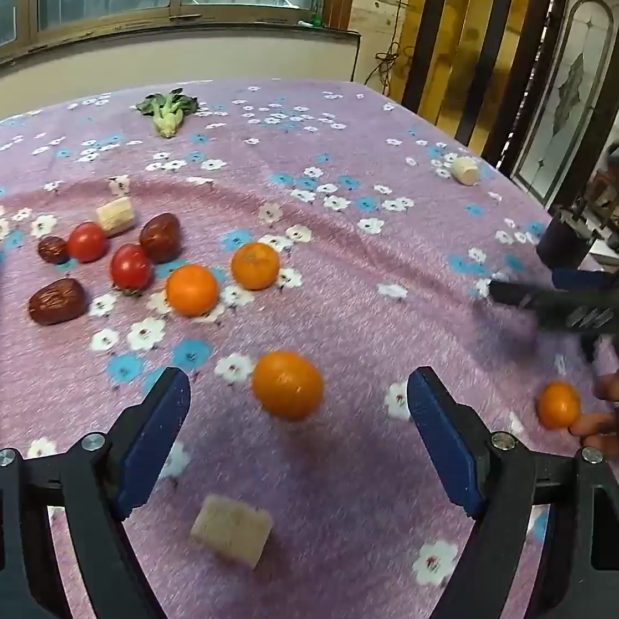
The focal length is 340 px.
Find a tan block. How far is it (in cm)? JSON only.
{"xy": [233, 528], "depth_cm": 10.4}
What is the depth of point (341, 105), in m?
0.581
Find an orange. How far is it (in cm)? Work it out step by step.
Pixel: (288, 385)
Edge pixels: (254, 369), (320, 402)
Size in the image = sqrt((320 - 254)^2 + (402 - 369)^2) = 74 px
Actual size ≈ 3.8 cm
Distance = focal length * actual size / size in the image = 340 * 3.8 / 74 = 17.5 cm
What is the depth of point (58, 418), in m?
0.144
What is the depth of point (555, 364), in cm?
20.6
